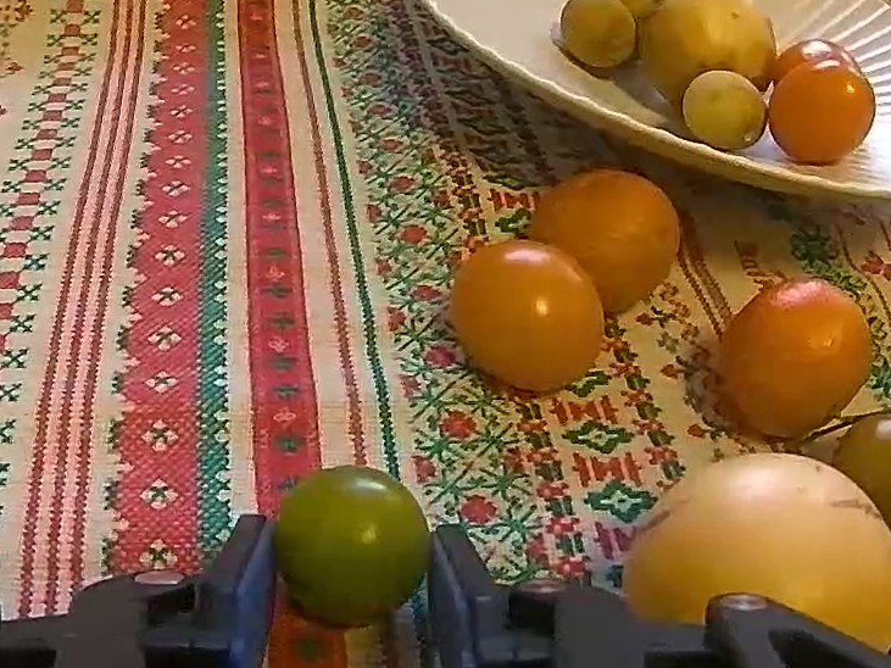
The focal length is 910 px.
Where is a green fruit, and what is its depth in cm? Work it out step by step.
Location: (352, 535)
Opposite edges: (325, 470), (379, 620)
Size in the image = sqrt((379 - 325)**2 + (620 - 470)**2) = 159 px
Real size ~ 2.7 cm
Distance from the camera = focal length * real size / size in the image = 910 * 2.7 / 159 = 15.5 cm
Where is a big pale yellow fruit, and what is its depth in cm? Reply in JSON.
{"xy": [773, 524], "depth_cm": 13.8}
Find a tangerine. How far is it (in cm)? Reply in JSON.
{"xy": [792, 354], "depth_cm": 18.5}
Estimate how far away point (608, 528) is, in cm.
18.2
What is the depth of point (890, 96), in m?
0.287
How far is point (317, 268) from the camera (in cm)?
23.3
